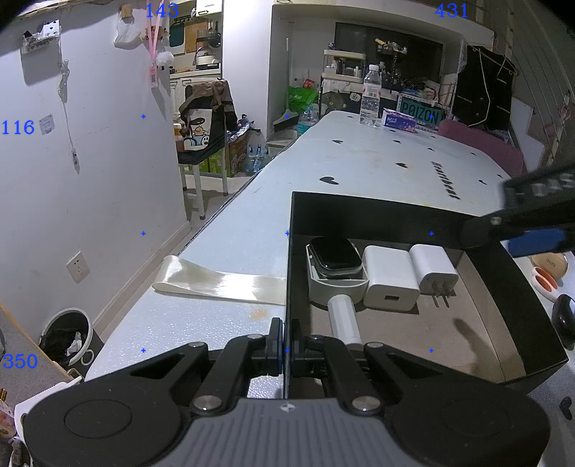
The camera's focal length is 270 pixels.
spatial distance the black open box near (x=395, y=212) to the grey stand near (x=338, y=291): 94 millimeters
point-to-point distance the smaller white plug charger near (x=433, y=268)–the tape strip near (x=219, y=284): 189 millimeters
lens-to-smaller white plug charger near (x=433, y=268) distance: 216 millimeters
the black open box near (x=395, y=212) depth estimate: 224 millimeters
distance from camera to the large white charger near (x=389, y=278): 202 millimeters
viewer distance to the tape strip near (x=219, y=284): 222 millimeters
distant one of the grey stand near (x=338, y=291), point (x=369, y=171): point (x=369, y=171)
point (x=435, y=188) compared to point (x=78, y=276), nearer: point (x=435, y=188)
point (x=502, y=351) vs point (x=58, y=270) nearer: point (x=502, y=351)
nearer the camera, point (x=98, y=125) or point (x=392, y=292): point (x=392, y=292)
